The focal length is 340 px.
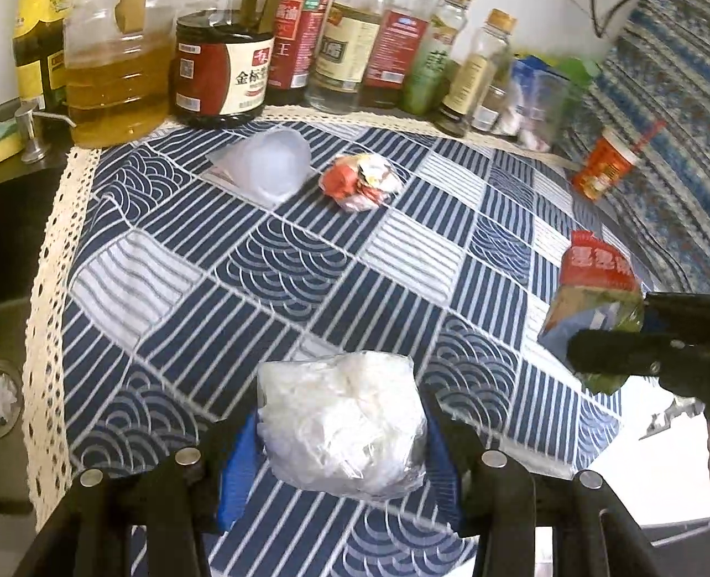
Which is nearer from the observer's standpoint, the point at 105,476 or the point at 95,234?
the point at 105,476

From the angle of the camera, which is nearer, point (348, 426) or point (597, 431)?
point (348, 426)

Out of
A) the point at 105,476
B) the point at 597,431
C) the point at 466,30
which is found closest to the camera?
the point at 105,476

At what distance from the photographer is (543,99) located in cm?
45.4

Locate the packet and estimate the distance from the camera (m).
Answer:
(594, 298), 0.120 m

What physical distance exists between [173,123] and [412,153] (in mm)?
263

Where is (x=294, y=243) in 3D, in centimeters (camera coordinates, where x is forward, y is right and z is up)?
(24.2, -4.3, 3.3)

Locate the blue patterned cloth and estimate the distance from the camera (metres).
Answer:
(286, 281), 0.221 metres

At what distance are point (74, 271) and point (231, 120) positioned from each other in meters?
0.211

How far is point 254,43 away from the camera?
240 millimetres

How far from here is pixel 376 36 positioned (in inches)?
11.69

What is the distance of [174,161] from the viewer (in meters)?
0.255

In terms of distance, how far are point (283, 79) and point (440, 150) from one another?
0.207 m

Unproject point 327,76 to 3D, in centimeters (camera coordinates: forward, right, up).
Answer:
(32.9, -2.8, 23.9)

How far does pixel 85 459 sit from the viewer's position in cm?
12.0

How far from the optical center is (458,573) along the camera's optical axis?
0.141m

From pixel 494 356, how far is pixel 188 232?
0.787ft

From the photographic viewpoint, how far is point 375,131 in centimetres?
37.0

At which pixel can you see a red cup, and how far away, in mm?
(605, 165), 444 mm

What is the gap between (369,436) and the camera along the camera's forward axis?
82 millimetres
